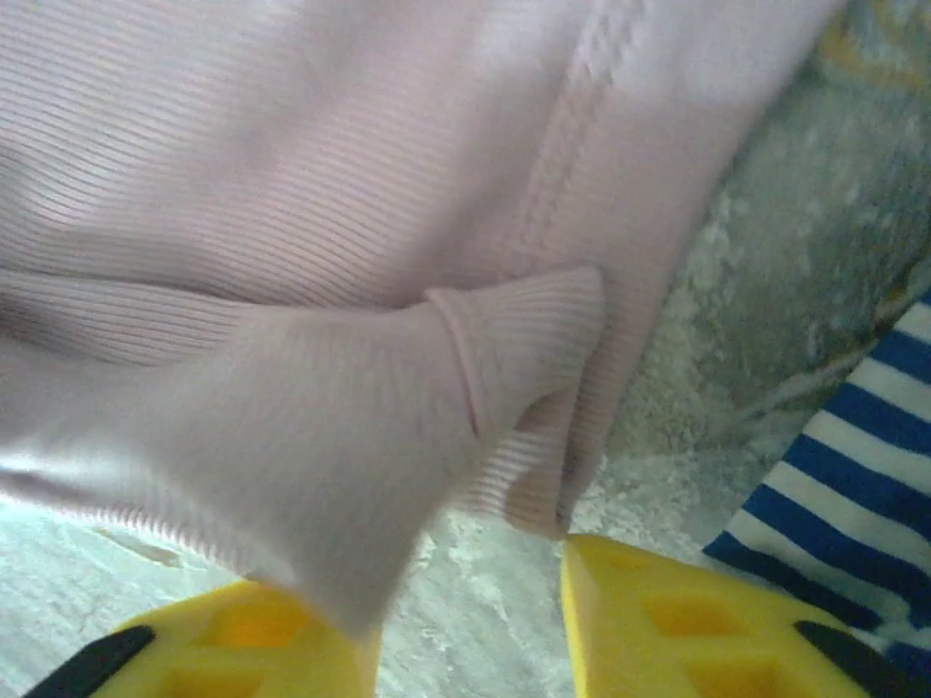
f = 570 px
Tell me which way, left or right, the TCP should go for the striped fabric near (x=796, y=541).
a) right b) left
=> a) right
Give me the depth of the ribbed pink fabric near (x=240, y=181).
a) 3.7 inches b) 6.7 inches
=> a) 3.7 inches
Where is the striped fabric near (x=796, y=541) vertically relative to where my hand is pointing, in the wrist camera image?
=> Up by 0.5 inches
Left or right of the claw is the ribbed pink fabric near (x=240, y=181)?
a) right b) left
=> b) left
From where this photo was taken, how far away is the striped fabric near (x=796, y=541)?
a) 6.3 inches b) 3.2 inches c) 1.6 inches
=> b) 3.2 inches
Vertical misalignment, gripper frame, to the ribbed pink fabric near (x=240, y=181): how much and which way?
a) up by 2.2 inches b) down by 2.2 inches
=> a) up by 2.2 inches
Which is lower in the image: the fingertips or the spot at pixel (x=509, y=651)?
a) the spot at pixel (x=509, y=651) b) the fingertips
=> a) the spot at pixel (x=509, y=651)
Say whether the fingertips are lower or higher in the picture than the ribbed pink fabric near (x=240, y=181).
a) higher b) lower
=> b) lower
